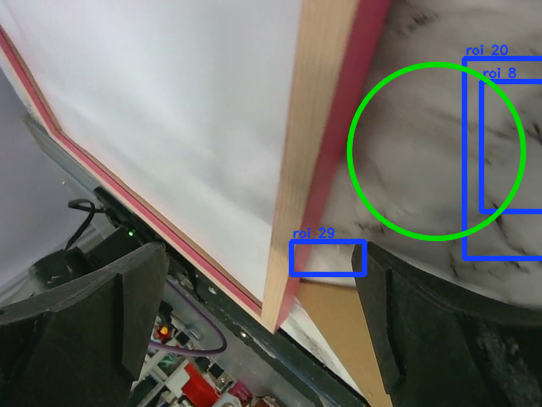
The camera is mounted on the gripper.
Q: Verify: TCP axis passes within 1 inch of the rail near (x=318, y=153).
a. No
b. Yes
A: a
